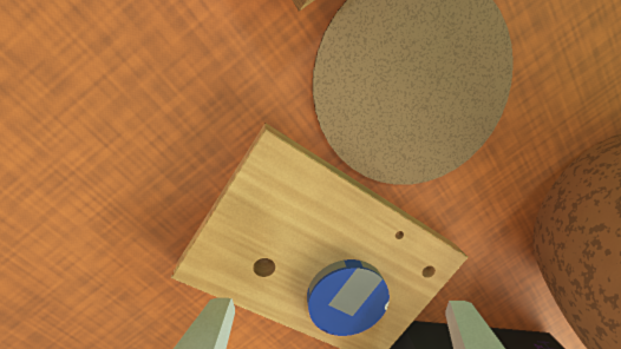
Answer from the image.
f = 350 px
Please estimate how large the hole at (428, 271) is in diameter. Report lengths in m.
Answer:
0.007
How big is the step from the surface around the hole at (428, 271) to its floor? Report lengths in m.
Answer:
0.007
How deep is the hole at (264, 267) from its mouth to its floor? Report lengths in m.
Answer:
0.012
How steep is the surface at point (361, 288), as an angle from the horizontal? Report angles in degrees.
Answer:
0
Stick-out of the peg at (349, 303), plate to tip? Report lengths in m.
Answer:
0.007
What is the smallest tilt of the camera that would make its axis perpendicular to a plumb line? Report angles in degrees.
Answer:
71
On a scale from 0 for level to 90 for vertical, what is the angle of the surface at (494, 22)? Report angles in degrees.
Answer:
0
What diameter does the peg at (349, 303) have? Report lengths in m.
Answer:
0.039
